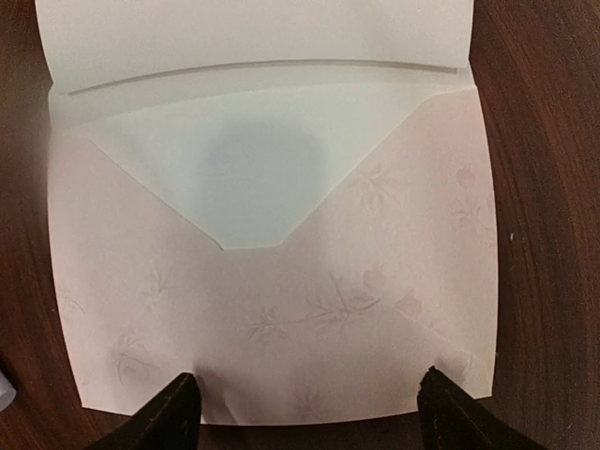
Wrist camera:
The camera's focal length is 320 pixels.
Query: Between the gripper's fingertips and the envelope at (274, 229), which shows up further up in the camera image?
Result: the envelope at (274, 229)
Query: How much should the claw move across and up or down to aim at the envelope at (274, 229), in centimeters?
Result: 1.1cm to the left; 4.8cm up
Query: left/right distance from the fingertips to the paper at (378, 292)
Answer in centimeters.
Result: 2.0cm to the right
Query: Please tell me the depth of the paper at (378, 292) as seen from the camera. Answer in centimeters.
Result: 9.3cm
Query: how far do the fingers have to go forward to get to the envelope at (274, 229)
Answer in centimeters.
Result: 2.2cm
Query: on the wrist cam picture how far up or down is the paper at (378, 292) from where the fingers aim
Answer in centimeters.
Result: 3.1cm up
